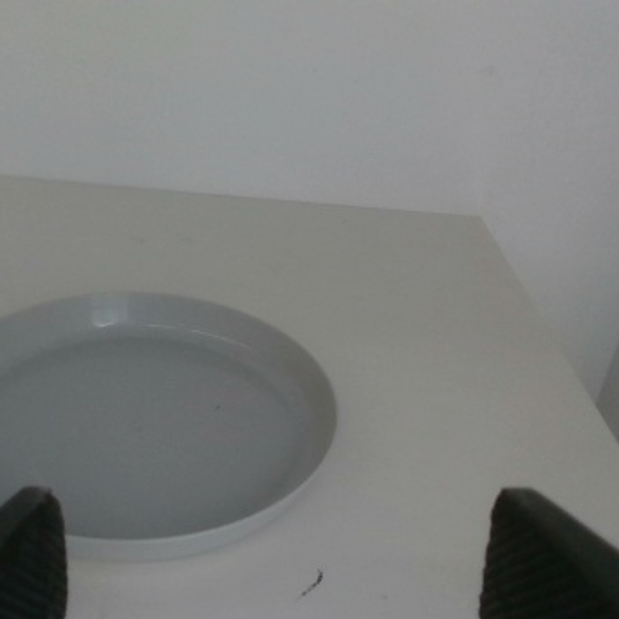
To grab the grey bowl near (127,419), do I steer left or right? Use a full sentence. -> The side of the gripper that the grey bowl near (127,419) is on is the left.
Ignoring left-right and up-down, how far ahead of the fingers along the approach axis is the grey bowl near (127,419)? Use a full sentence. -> In the gripper's forward direction, the gap from the tips to the grey bowl near (127,419) measures 251 millimeters.
